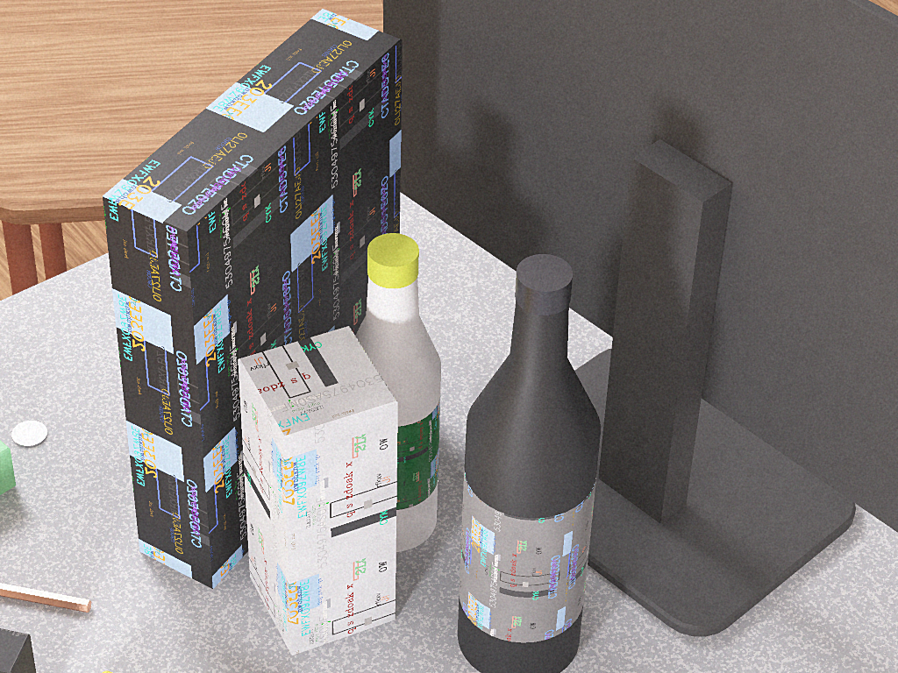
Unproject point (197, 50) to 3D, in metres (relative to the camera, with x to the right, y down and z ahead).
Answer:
(-0.274, -0.312, 2.446)

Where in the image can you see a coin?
[29, 434]

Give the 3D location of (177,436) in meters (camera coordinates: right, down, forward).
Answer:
(-0.161, 0.060, 1.333)

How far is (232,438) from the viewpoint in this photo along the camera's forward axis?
1.35 metres

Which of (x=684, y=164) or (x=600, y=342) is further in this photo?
(x=600, y=342)

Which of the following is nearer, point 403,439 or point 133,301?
point 133,301

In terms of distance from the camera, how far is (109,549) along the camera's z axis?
4.711ft

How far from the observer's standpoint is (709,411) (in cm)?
152.7

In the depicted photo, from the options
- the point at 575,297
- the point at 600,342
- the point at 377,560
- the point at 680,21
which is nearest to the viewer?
the point at 680,21

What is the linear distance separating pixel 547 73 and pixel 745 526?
12.80 inches

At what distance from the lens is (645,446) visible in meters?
1.42

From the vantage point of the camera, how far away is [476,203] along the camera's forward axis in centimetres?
147.8

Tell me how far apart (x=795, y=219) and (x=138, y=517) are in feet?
1.50

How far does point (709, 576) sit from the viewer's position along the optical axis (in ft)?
4.66

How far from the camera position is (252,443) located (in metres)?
1.32

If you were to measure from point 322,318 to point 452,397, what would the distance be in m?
0.17

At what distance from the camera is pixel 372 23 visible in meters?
2.49

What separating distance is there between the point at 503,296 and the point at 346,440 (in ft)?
1.23
